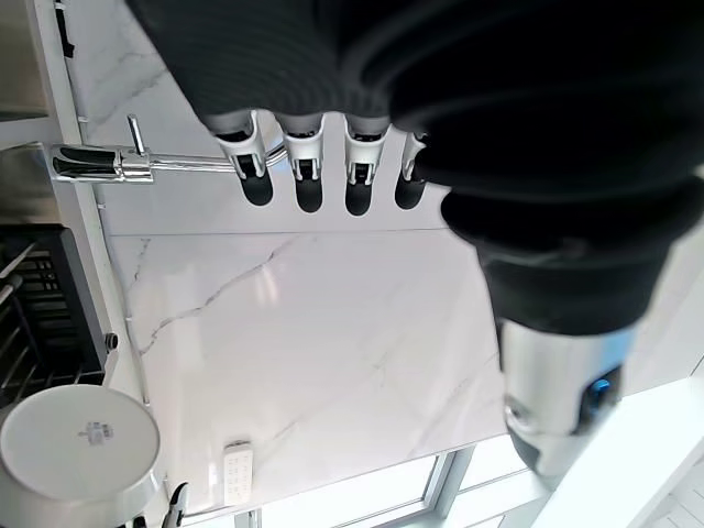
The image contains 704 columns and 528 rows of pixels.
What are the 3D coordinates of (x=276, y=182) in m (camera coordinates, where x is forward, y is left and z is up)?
(0.609, 0.150, 0.180)

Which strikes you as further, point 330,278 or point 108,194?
point 330,278

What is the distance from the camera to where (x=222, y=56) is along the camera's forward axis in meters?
0.065

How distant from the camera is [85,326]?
0.446 metres

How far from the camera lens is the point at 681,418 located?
1525 mm

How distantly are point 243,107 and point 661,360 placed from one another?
6.243 ft

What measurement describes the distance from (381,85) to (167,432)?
2.985 ft

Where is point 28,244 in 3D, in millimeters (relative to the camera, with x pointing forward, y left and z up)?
(380, 369, 44)

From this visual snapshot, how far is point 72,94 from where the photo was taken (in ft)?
1.506

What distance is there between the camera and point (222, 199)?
58.9 cm

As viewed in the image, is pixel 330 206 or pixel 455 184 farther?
pixel 330 206

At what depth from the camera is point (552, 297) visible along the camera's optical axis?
2.44 inches

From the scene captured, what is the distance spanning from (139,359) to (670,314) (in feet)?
5.527

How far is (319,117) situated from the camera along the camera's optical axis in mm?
111

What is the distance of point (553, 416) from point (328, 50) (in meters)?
0.085

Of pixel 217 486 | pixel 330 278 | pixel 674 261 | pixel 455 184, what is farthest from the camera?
pixel 674 261

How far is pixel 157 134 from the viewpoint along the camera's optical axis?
517 mm
